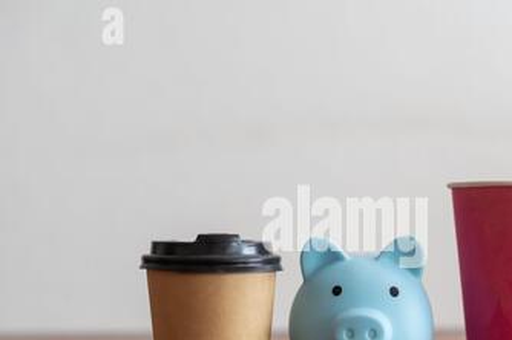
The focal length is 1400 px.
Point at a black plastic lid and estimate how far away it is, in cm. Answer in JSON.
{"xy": [212, 256], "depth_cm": 82.6}
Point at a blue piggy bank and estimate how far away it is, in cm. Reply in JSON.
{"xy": [361, 323], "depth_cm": 84.3}
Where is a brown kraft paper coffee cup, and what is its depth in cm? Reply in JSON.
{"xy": [212, 323], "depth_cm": 83.4}
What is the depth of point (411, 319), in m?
0.86
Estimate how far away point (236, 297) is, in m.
0.84
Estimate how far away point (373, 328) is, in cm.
84.4
